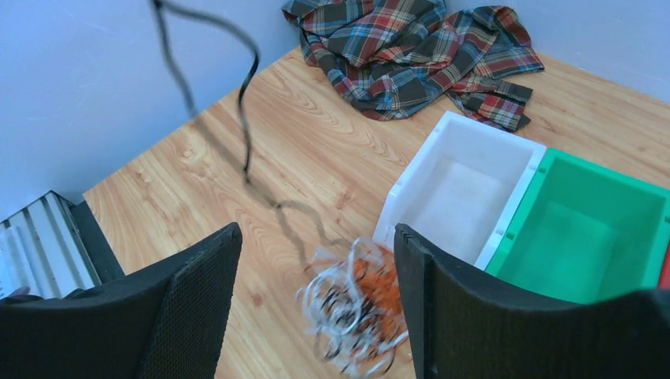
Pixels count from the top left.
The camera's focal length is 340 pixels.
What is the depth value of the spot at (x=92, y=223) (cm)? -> roughly 52.4 centimetres
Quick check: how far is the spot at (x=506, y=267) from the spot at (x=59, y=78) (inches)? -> roughly 25.1 inches
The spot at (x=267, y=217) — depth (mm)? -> roughly 472 millimetres
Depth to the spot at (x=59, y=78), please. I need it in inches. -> roughly 18.7 inches
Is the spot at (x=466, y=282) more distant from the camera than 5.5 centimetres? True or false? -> true
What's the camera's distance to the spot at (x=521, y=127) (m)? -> roughly 0.487 metres
